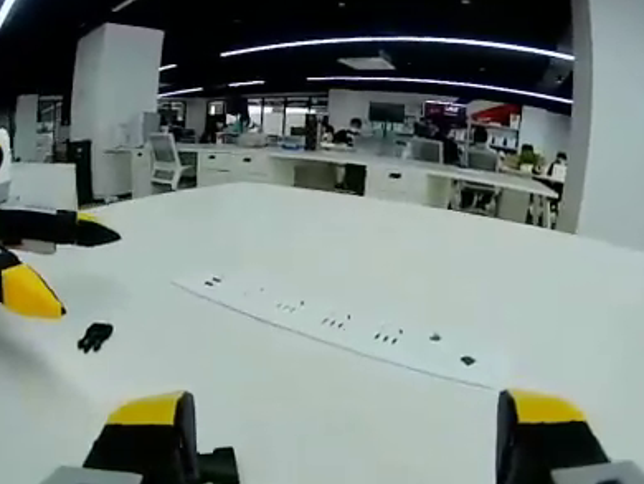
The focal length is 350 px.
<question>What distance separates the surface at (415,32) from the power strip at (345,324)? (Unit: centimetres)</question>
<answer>approximately 468.0 centimetres</answer>
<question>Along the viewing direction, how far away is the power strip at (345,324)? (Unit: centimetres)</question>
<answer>approximately 26.2 centimetres</answer>
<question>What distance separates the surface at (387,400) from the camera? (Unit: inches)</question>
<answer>approximately 7.1 inches</answer>
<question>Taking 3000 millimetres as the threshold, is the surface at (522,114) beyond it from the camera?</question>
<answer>yes</answer>
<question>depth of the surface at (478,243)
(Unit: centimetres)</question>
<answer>approximately 49.8 centimetres</answer>
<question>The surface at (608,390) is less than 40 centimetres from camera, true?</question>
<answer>yes</answer>
